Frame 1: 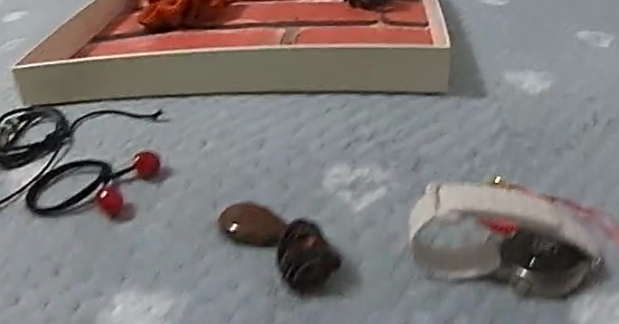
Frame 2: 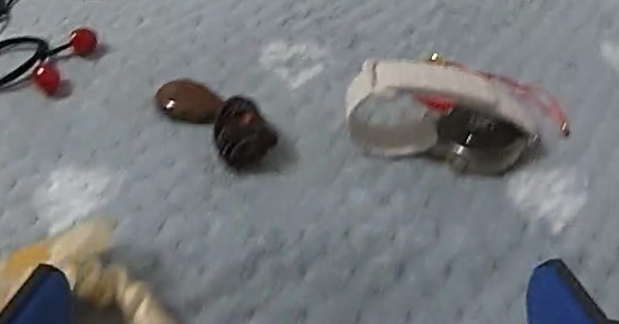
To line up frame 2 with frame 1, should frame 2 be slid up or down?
Down
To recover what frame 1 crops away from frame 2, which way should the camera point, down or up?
Down
